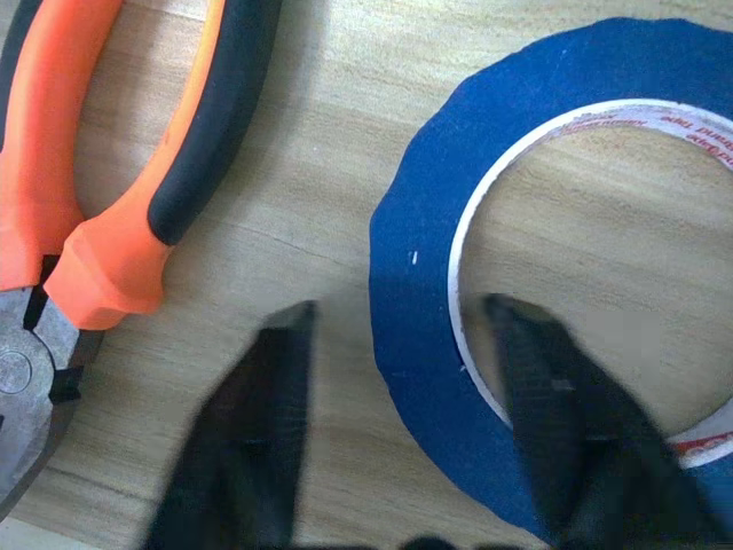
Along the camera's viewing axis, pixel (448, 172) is 10.4cm out.
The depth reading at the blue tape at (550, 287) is 10.7cm.
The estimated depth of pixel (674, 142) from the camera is 10.3cm.
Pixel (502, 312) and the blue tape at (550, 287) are 2.1cm apart.
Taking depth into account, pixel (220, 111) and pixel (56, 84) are 4.1cm apart.
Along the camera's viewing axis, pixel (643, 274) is 10.6cm out.
